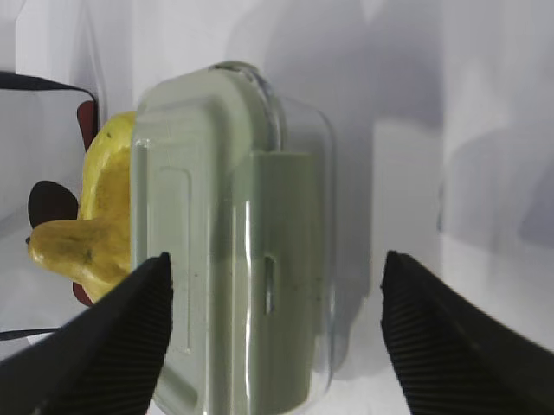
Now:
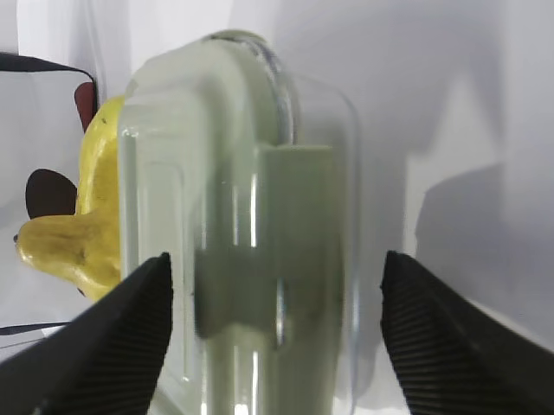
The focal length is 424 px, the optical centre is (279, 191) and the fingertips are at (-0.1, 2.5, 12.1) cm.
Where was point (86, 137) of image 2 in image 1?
[90, 151]
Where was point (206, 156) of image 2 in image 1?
[213, 160]
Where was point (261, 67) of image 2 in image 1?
[256, 90]
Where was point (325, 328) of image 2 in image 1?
[306, 300]
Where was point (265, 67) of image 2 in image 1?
[258, 91]
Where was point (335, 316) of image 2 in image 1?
[313, 292]
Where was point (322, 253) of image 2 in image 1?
[304, 239]
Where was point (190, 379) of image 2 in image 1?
[193, 350]
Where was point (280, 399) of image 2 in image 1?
[270, 356]
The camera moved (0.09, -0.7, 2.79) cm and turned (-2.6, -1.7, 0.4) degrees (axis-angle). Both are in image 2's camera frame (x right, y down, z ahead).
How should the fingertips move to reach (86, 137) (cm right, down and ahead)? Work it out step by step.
In image 1: (90, 151)
Lens distortion: small
Without the rotation = (90, 151) rotated by (2.6, 1.7, -0.4) degrees = (104, 133)
Parallax in x = 104 − 86 = 18 px
Pixels from centre = 104 − 279 = -175 px
Depth = (focal length × move right − pixels from centre × move ahead) / parallax = (424 × 0.09 − (-175) × 2.79) / 18 = (38.16 − (-488.25)) / 18 = 526.41 / 18 = 29.2 cm
Right of the camera = (x − centre x) × depth / focal length = (86 − 279) × 29.2 / 424 = -13.3 cm
Down from the camera = (y − centre y) × depth / focal length = (137 − 191) × 29.2 / 424 = -3.7 cm
Offset = (right, down, depth) − fingertips = (-13.3, -3.7, 29.2) − (-0.1, 2.5, 12.1) = (-13.2, -6.2, 17.1) cm
Between the fingers? no
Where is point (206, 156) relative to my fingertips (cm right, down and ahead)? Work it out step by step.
In image 1: (213, 160)
Lens distortion: small
Without the rotation = (213, 160) rotated by (2.6, 1.7, -0.4) degrees = (225, 141)
Parallax in x = 225 − 206 = 19 px
Pixels from centre = 225 − 279 = -54 px
Depth = (focal length × move right − pixels from centre × move ahead) / parallax = (424 × 0.09 − (-54) × 2.79) / 19 = (38.16 − (-150.66)) / 19 = 188.82 / 19 = 9.9 cm
Right of the camera = (x − centre x) × depth / focal length = (206 − 279) × 9.9 / 424 = -1.7 cm
Down from the camera = (y − centre y) × depth / focal length = (156 − 191) × 9.9 / 424 = -0.8 cm
Offset = (right, down, depth) − fingertips = (-1.7, -0.8, 9.9) − (-0.1, 2.5, 12.1) = (-1.6, -3.3, -2.2) cm
Between the fingers? no
